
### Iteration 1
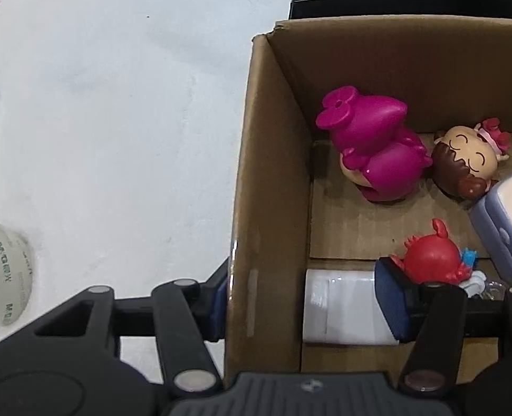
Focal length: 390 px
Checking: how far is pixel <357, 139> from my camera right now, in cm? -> 15.0 cm
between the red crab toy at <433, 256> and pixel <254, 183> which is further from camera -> The red crab toy at <433, 256>
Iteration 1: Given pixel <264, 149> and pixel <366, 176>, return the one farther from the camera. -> Pixel <366, 176>

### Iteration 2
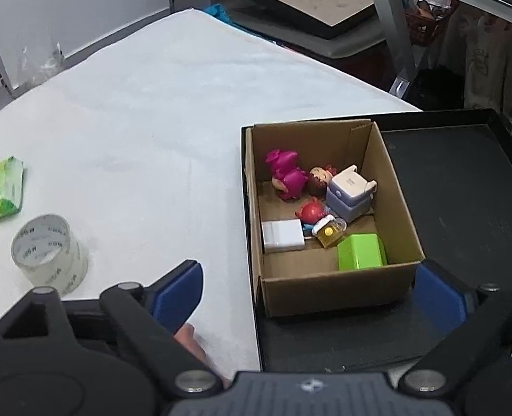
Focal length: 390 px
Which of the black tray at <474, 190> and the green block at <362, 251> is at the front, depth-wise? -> The green block
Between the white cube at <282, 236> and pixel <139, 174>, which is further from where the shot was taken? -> Pixel <139, 174>
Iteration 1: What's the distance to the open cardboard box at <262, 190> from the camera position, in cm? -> 13.5 cm
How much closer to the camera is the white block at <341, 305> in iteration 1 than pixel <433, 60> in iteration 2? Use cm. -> 78.8 cm
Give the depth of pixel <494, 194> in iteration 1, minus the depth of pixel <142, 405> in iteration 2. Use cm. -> 8.0 cm
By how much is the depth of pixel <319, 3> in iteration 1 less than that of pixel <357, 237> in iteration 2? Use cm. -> 17.5 cm
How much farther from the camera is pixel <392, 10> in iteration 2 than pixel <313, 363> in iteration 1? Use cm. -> 43.3 cm
